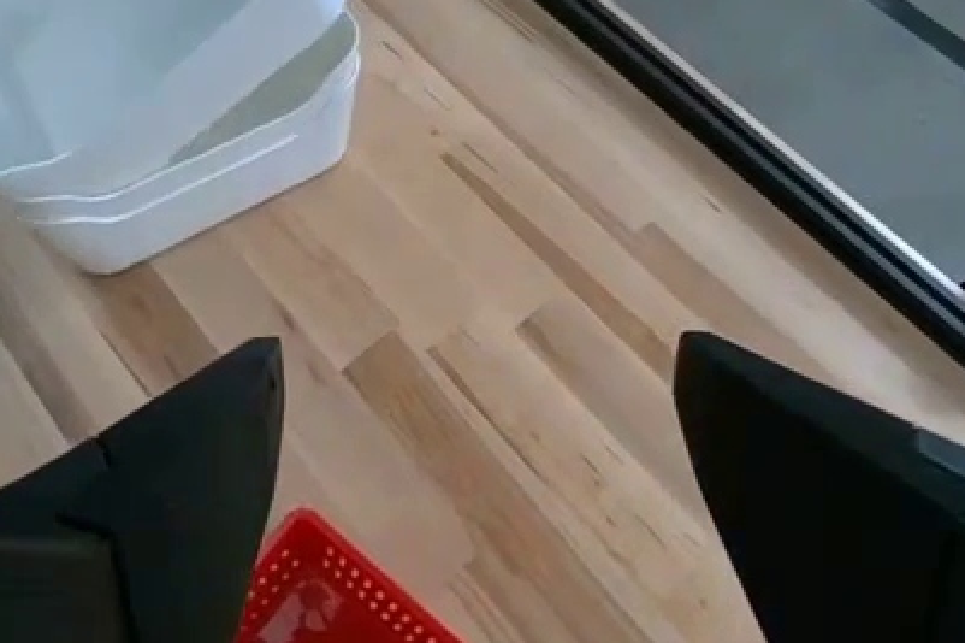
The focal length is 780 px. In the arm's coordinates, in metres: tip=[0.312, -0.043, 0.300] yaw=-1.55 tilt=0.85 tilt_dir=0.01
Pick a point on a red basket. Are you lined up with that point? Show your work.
Red basket: pixel (333, 615)
Going straight down, the gripper lands at: (433, 571)
Gap right in the image ~ -0.045 m
Gap up in the image ~ -0.021 m
Image right, in the arm's axes = (cos(yaw), sin(yaw)) = (cos(-1.55), sin(-1.55)) = (0.021, -1.000)
Image up, in the arm's axes = (-sin(yaw), cos(yaw)) = (1.000, 0.021)
Move = gap right * image right + gap up * image up = -0.045 * (0.021, -1.000) + (-0.021) * (1.000, 0.021) = (-0.022, 0.045) m
Target = tip + move = (0.312, -0.043) + (-0.022, 0.045) = (0.290, 0.002) m
Length of the move = sqrt((-0.022)**2 + 0.045**2) = 0.050 m
Lined up (within 0.02 m)? 0.050 >= 0.02, so no
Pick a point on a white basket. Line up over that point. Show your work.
White basket: pixel (215, 184)
Going straight down, the gripper lands at: (433, 571)
Gap right in the image ~ -0.115 m
Gap up in the image ~ 0.184 m
Image right, in the arm's axes = (cos(yaw), sin(yaw)) = (cos(-1.55), sin(-1.55)) = (0.021, -1.000)
Image up, in the arm's axes = (-sin(yaw), cos(yaw)) = (1.000, 0.021)
Move = gap right * image right + gap up * image up = -0.115 * (0.021, -1.000) + 0.184 * (1.000, 0.021) = (0.182, 0.119) m
Target = tip + move = (0.312, -0.043) + (0.182, 0.119) = (0.494, 0.076) m
Length of the move = sqrt(0.182**2 + 0.119**2) = 0.217 m
Already lined up (within 0.02 m)? 0.217 >= 0.02, so no
